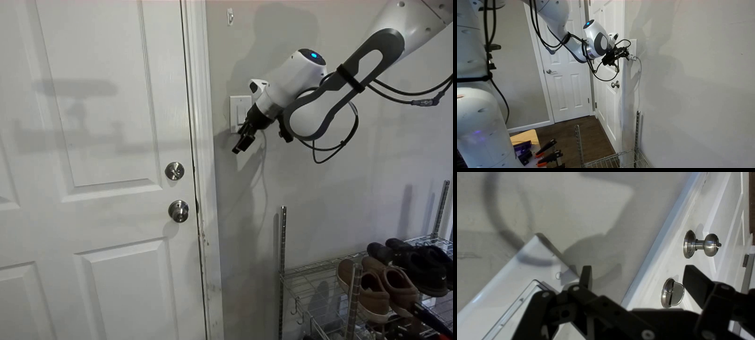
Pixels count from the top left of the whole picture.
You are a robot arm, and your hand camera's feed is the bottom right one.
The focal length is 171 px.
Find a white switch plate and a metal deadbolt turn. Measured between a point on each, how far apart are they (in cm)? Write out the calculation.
White switch plate: at (515, 281), depth: about 13.1 cm
Metal deadbolt turn: at (672, 293), depth: about 34.8 cm
Gap across the image: about 21.0 cm
Depth gap = 34.8 - 13.1 = 21.7 cm
Total distance = sqrt(gap across the image^2 + depth gap^2) = sqrt(21.0^2 + 21.7^2) = 30.2 cm
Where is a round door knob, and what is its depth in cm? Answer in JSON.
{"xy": [711, 244], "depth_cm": 37.0}
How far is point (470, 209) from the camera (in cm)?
11.3
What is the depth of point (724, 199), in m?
0.634
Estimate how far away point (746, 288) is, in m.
1.191
